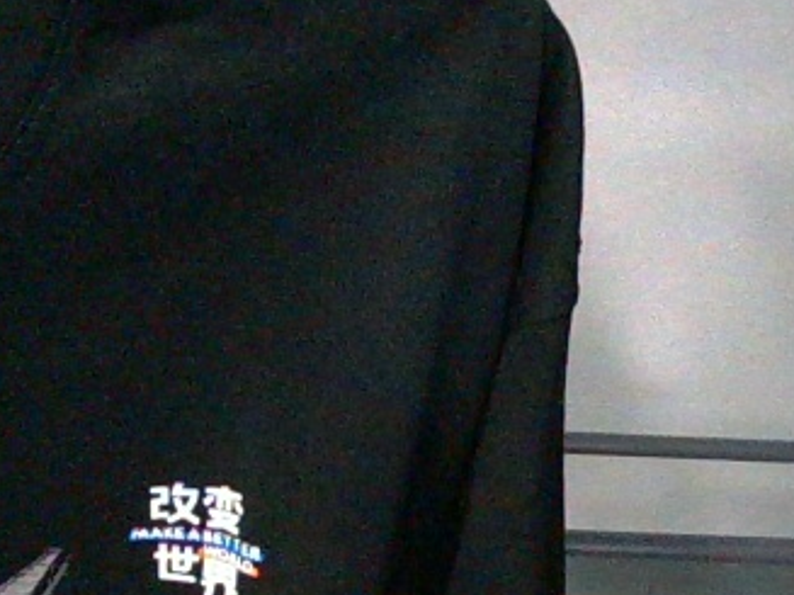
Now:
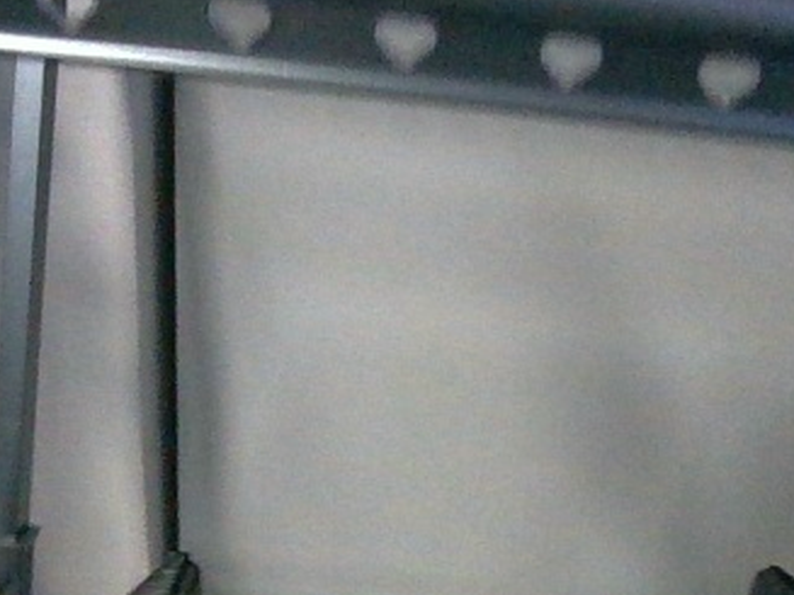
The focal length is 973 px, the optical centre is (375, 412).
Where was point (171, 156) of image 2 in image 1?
out of view
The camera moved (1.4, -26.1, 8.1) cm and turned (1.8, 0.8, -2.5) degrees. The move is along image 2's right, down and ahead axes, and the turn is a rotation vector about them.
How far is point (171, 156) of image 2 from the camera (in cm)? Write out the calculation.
Same point in image 1: out of view, so can't triangulate
Depth ~ 102.6 cm
